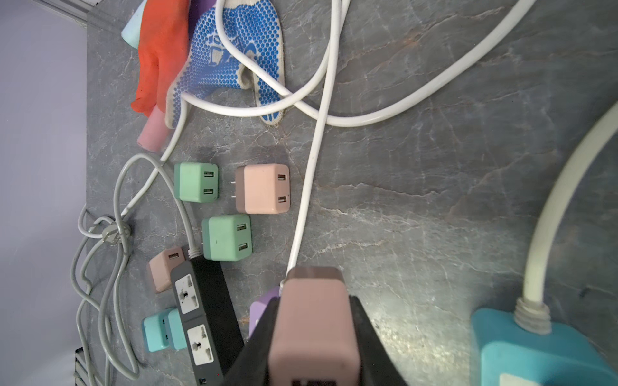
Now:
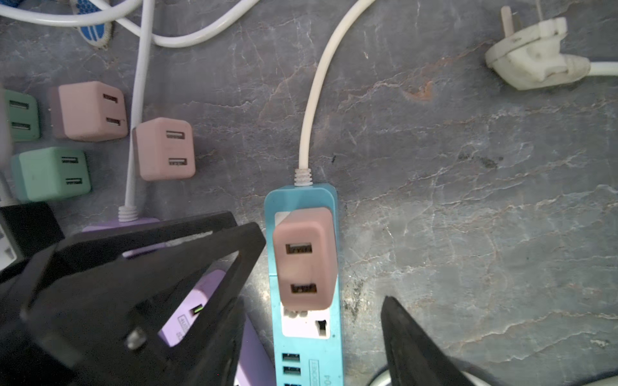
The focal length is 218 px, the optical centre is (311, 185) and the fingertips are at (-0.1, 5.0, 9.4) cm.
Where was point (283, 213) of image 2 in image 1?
[514, 378]
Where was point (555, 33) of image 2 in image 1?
out of view
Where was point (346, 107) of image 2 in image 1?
[615, 219]
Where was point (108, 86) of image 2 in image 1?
[281, 165]
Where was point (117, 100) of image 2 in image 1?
[285, 176]
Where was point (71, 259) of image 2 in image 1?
out of view
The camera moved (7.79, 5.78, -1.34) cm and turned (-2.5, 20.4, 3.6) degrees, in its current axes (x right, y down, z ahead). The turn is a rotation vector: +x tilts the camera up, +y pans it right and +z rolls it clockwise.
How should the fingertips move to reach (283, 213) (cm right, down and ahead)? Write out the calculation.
Same point in image 1: (514, 378)
Lens distortion: small
Without the rotation = (514, 378) rotated by (2.5, -20.4, -3.6) degrees = (406, 316)
Disparity in x = 406 − 283 = 123 px
Pixels from centre = 406 − 311 = 95 px
Depth = (focal length × move right − pixels from centre × move ahead) / disparity = (218 × 7.79 − 95 × (-1.34)) / 123 = (1698.22 − (-127.3)) / 123 = 1825.52 / 123 = 14.8 cm
Right of the camera = (x − centre x) × depth / focal length = (283 − 311) × 14.8 / 218 = -1.9 cm
Down from the camera = (y − centre y) × depth / focal length = (213 − 185) × 14.8 / 218 = 1.9 cm
From the fingertips = (right, down, depth) − fingertips = (-1.9, 1.9, 14.8) − (-0.1, 5.0, 9.4) = (-1.8, -3.1, 5.4) cm
Between the fingers? no
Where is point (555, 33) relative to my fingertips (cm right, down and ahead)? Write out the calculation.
Same point in image 1: out of view, so can't triangulate
Estimated depth ≈ 11.5 cm
Right of the camera ≈ 12.9 cm
Down from the camera ≈ -7.6 cm
From the fingertips = (right, down, depth) − fingertips = (12.9, -7.6, 11.5) − (-0.1, 5.0, 9.4) = (13.0, -12.6, 2.1) cm
Between the fingers? no
